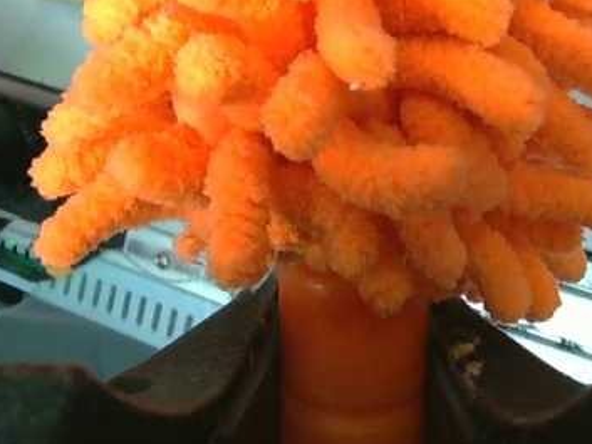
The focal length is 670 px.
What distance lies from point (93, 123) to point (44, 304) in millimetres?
383

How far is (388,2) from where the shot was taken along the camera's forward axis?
8.5 cm

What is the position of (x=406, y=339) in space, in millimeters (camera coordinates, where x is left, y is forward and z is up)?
(-18, 105, -19)

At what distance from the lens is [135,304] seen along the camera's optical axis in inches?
16.54

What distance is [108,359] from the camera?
43.0cm

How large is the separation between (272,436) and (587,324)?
0.891ft

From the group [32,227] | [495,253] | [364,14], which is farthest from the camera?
[32,227]

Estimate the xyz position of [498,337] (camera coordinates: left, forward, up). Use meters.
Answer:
(-0.031, 0.100, -0.018)

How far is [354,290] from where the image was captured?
0.101m

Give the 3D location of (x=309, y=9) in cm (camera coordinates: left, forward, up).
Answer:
(-0.2, 8.3, 2.7)

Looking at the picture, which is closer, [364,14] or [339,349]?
[364,14]

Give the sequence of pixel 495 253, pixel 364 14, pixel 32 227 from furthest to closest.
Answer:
pixel 32 227 > pixel 495 253 > pixel 364 14

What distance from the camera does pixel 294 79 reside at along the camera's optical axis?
0.263 feet

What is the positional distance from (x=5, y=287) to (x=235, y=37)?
0.418m

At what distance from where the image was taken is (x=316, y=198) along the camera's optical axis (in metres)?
0.090

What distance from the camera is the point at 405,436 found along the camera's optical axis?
107mm

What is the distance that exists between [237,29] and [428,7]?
0.025 meters

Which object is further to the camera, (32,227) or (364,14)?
(32,227)

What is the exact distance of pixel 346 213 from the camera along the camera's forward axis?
90 millimetres

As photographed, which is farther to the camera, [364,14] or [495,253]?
[495,253]

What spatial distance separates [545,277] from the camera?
107 millimetres

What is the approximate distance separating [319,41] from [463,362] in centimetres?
4.7

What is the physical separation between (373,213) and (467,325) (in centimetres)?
2.7
